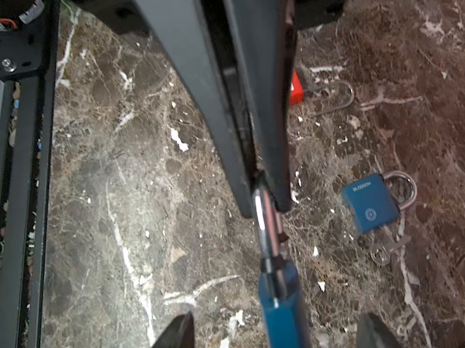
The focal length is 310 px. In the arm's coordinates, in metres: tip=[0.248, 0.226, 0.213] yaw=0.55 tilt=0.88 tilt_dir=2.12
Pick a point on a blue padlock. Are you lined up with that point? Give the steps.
Blue padlock: pixel (373, 206)
Where the gripper would land, going straight down: (269, 331)
Error right in the image ≈ 0.099 m
Error up in the image ≈ 0.083 m
Image right, in the arm's axes = (cos(yaw), sin(yaw)) = (cos(0.55), sin(0.55)) = (0.853, 0.523)
Image up, in the arm's axes = (-sin(yaw), cos(yaw)) = (-0.523, 0.853)
Move = error right × image right + error up × image up = 0.099 × (0.853, 0.523) + 0.083 × (-0.523, 0.853) = (0.041, 0.123) m
Goal = tip + move = (0.248, 0.226) + (0.041, 0.123) = (0.289, 0.349) m
Length of the move = √(0.041² + 0.123²) = 0.130 m
Lined up (within 0.02 m)? 0.130 ≥ 0.02, so no
